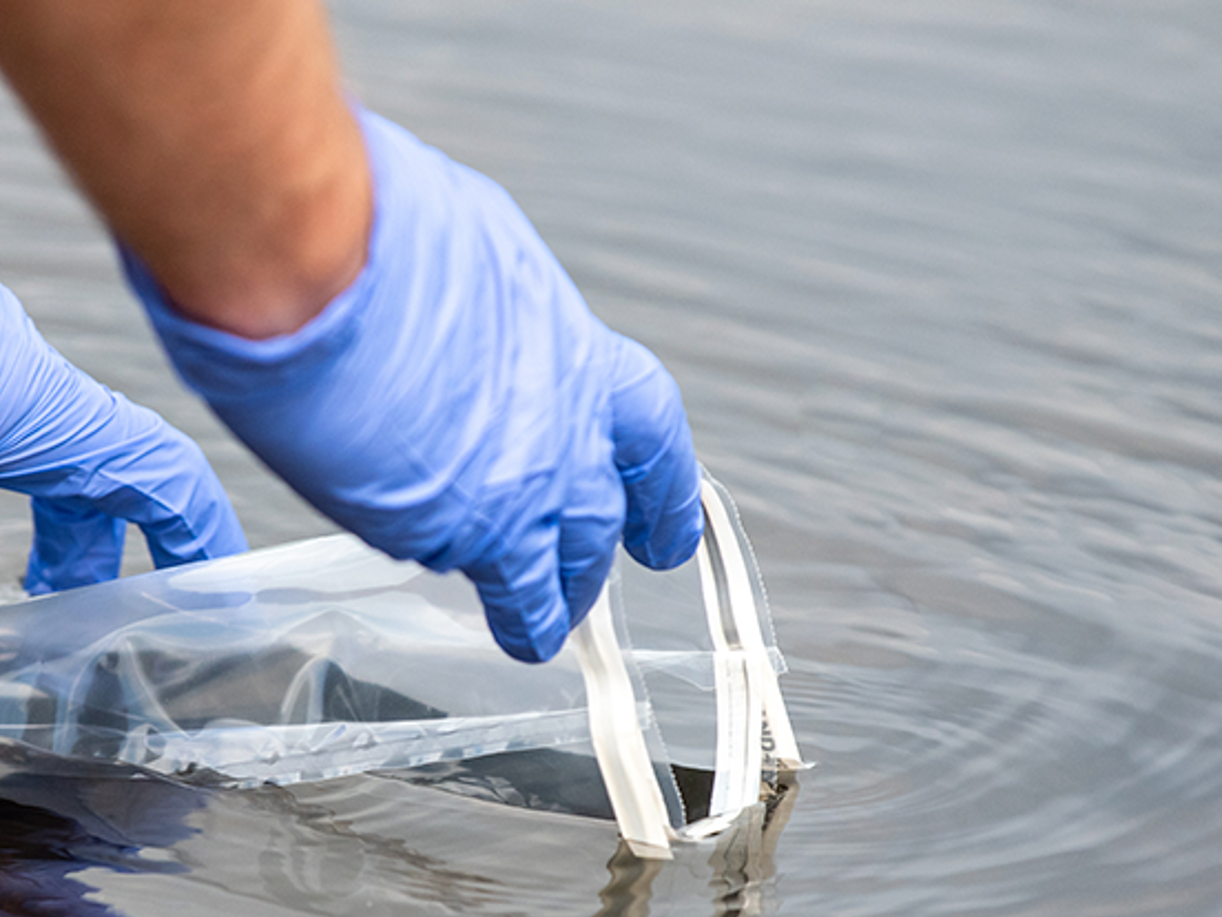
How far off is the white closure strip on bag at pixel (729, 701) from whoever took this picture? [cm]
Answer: Around 62.4 cm.
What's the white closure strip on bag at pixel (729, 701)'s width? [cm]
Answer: Just about 1.1 cm.
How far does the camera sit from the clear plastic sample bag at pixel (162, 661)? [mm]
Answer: 664 mm or so.
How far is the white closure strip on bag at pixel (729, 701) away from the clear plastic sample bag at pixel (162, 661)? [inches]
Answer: Around 6.7 in, point to point.
